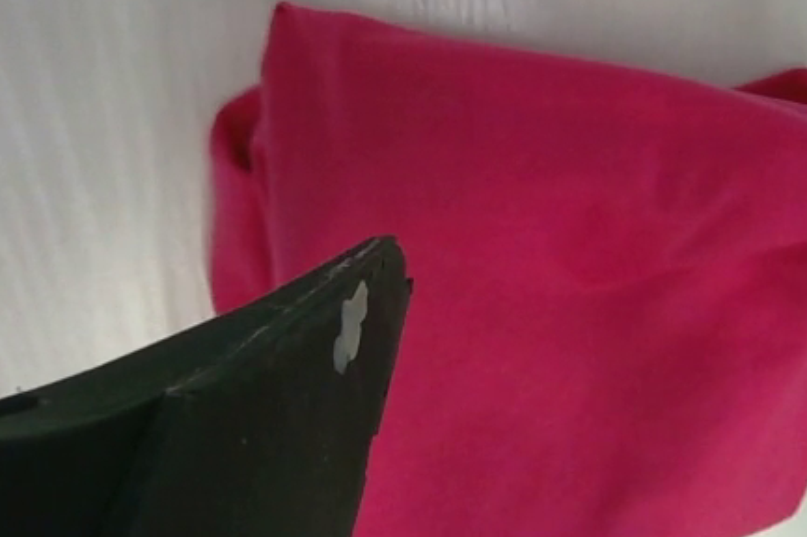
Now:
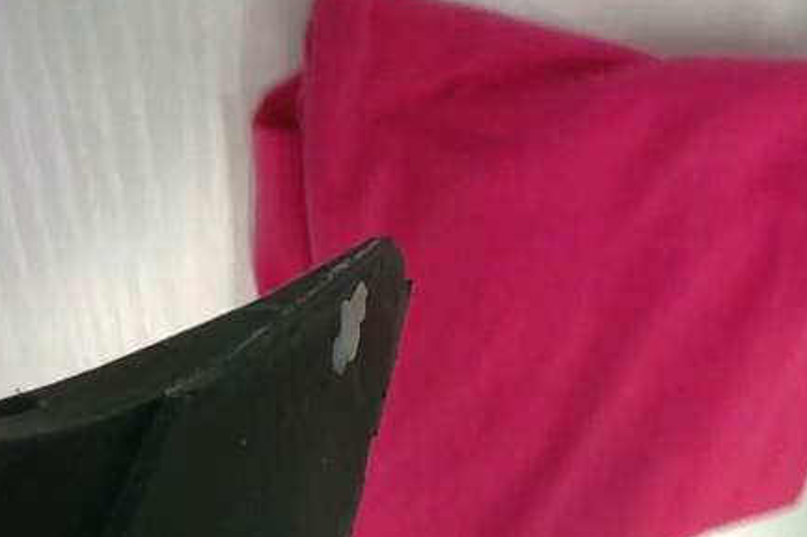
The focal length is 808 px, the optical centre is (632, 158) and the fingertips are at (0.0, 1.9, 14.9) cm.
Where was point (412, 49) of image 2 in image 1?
[380, 74]
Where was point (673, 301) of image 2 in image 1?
[665, 315]
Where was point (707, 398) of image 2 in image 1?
[703, 411]
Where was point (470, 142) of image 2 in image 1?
[443, 163]
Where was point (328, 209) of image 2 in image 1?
[293, 234]
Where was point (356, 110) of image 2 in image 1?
[322, 136]
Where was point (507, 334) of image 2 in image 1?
[490, 353]
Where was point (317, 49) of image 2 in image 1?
[274, 76]
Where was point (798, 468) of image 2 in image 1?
[799, 481]
